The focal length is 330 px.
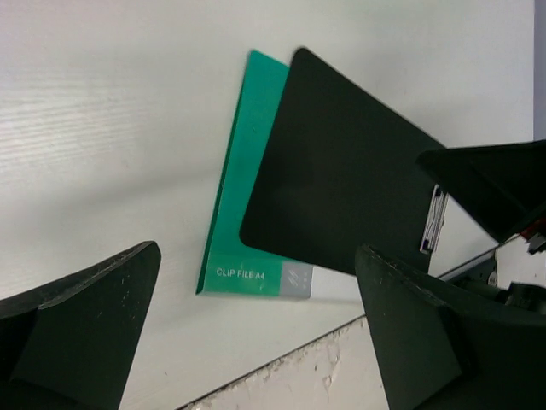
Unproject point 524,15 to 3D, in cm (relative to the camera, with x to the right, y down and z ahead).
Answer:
(42.4, -32.4, 55.2)

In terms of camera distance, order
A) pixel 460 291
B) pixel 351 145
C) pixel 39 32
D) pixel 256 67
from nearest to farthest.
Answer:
pixel 460 291, pixel 39 32, pixel 256 67, pixel 351 145

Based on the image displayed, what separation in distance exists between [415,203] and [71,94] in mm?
422

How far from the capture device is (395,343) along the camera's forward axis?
10.4 centimetres

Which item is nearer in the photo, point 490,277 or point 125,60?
point 125,60

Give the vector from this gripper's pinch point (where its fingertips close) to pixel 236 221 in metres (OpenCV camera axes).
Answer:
(-0.027, -0.006, 0.177)

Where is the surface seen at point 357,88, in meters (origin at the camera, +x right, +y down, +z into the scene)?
(0.102, -0.143, 0.389)

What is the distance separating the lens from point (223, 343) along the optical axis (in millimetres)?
346

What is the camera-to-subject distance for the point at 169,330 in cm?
31.6

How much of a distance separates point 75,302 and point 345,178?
34.3 centimetres

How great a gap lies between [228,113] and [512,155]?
0.231m

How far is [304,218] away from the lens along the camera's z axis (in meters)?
0.367

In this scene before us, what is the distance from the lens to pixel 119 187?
282 mm

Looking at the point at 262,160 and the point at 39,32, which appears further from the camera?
the point at 262,160

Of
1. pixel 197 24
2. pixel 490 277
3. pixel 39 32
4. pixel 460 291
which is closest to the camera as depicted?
pixel 460 291

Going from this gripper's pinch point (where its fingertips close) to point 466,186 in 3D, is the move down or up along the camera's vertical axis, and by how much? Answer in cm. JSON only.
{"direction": "up", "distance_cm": 3.3}

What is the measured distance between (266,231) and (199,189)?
8.1 cm

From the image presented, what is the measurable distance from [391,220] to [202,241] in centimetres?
25.3

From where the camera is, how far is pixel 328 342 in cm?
41.7

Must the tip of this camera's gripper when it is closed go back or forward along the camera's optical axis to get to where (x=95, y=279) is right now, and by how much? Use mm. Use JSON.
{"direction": "back", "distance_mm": 53}

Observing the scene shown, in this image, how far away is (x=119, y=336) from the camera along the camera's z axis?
0.111 m

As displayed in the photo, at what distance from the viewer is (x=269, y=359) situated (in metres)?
0.376

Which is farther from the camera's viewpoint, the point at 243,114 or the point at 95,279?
the point at 243,114

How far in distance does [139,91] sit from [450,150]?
9.78 inches

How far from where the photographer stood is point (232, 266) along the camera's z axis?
0.327 metres

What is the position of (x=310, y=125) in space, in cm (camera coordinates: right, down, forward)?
(4.4, -9.1, 36.1)

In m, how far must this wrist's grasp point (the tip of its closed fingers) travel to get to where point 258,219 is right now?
0.191
